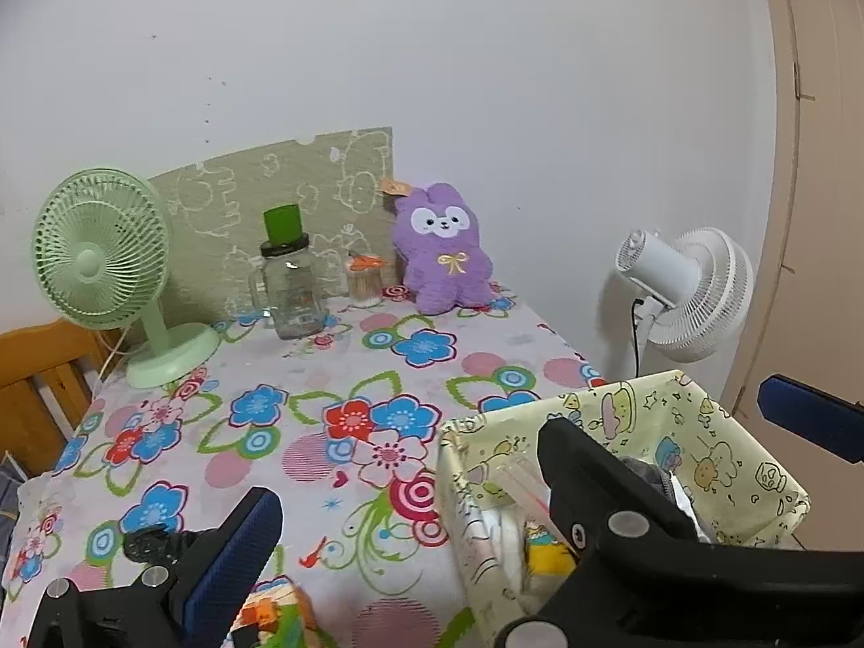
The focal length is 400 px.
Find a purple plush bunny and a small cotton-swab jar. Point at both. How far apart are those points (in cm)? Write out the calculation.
Purple plush bunny: pixel (436, 230), depth ≈ 57.5 cm
Small cotton-swab jar: pixel (363, 271), depth ≈ 59.2 cm
Difference across the image ≈ 12.5 cm
Depth difference = 59.2 - 57.5 = 1.7 cm
Total distance = √(difference across the image² + depth difference²) = √(12.5² + 1.7²) = 12.6 cm
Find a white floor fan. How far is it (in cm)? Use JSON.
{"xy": [698, 283], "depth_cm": 64.4}
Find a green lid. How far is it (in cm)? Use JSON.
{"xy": [283, 227], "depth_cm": 48.0}
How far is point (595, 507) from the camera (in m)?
0.07
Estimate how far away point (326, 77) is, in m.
0.48
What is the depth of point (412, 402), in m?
0.42
